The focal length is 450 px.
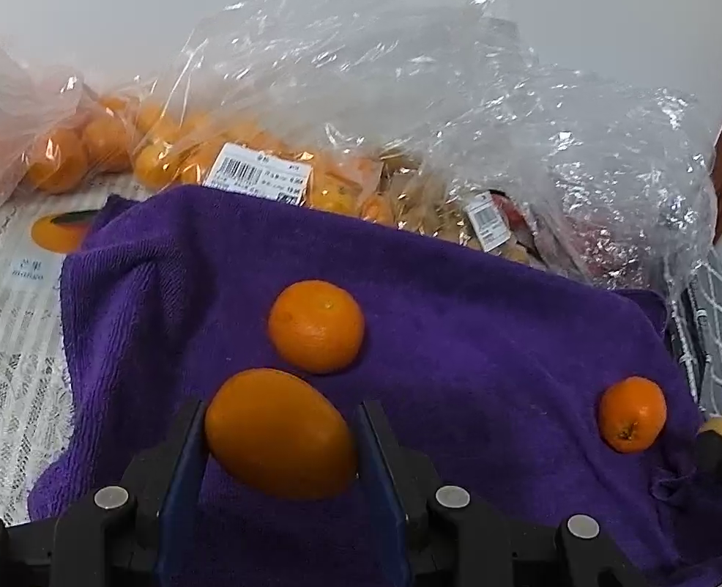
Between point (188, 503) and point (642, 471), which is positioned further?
point (642, 471)

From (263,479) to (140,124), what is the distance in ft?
0.778

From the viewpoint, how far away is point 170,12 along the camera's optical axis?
0.263 metres

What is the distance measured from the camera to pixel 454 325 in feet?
0.824

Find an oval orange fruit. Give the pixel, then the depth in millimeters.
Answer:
(281, 434), 101 millimeters

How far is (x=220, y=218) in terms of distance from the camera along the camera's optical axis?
0.207 m

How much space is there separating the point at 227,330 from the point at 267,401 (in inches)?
3.67

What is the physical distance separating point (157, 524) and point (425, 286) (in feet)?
0.672

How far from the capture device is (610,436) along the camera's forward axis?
217 mm

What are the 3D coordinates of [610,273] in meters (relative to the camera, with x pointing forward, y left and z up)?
(0.336, -0.211, 0.016)

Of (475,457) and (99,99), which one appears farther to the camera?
(99,99)

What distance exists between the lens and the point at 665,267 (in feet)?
1.083

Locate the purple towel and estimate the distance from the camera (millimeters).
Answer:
[471, 302], 263 millimeters

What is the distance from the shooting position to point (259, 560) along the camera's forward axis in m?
0.125

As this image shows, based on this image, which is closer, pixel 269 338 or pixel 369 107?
pixel 269 338

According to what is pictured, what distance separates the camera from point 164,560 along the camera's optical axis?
0.062 metres

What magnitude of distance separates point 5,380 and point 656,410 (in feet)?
1.030

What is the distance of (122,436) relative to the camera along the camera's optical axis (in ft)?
0.382

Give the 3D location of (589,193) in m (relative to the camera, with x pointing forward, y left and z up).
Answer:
(0.335, -0.194, 0.081)
